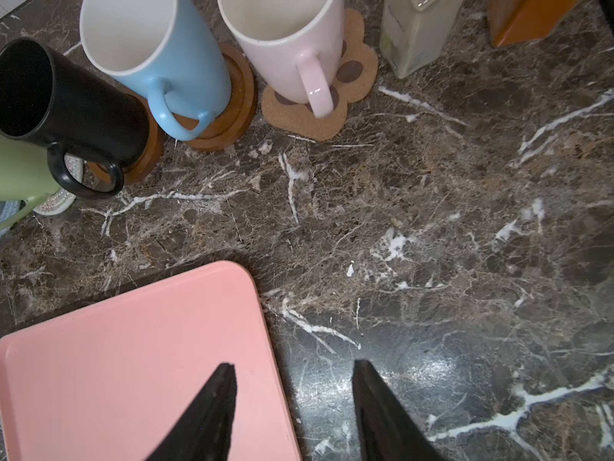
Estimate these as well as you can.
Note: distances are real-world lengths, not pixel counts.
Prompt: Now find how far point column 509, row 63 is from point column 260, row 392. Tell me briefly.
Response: 0.365 m

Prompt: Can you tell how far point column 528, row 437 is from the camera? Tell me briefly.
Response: 0.221 m or so.

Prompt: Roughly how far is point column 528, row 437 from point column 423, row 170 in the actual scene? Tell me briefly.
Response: My estimate is 0.223 m.

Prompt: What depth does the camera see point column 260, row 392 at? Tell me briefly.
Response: The depth is 0.261 m.

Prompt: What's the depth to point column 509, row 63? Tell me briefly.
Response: Estimated at 0.232 m.

